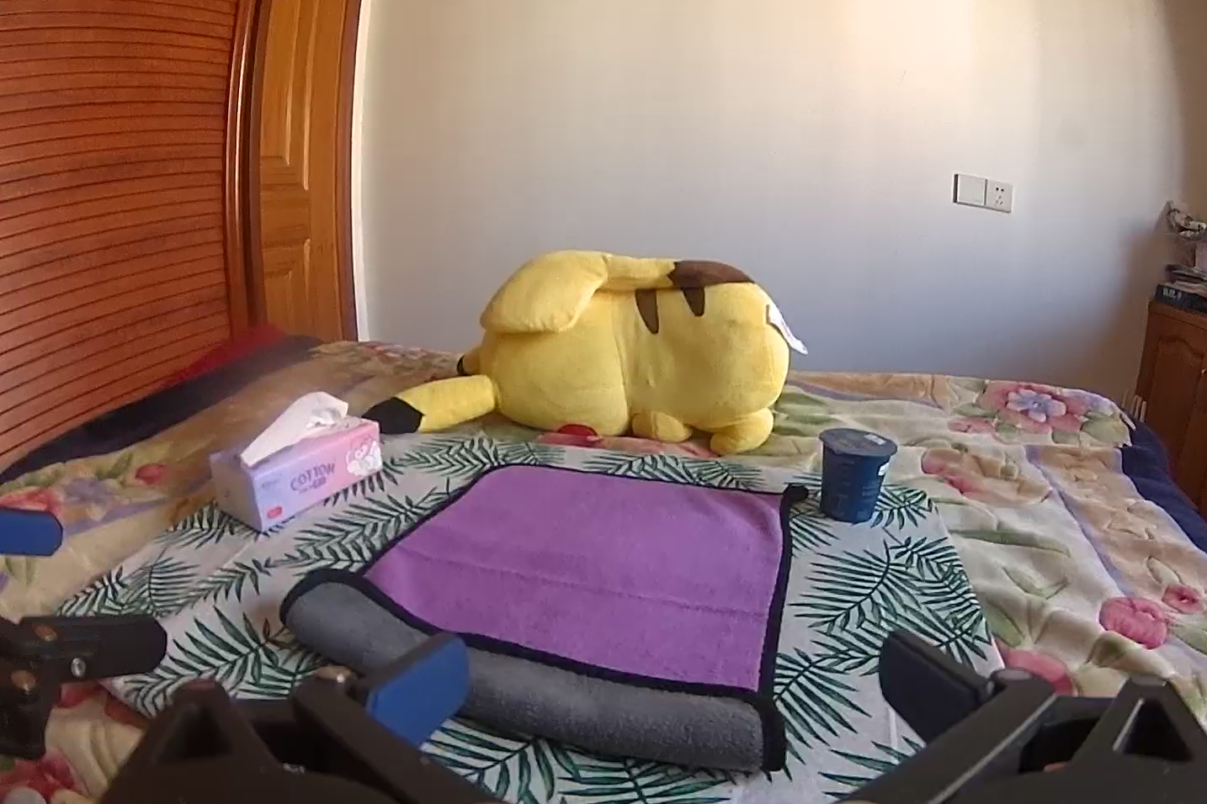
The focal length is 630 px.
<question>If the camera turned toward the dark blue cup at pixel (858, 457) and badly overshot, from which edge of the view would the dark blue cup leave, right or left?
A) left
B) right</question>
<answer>A</answer>
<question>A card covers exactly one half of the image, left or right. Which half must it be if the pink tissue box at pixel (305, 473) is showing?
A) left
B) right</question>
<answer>B</answer>
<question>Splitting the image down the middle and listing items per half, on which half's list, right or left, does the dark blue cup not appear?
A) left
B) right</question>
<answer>A</answer>
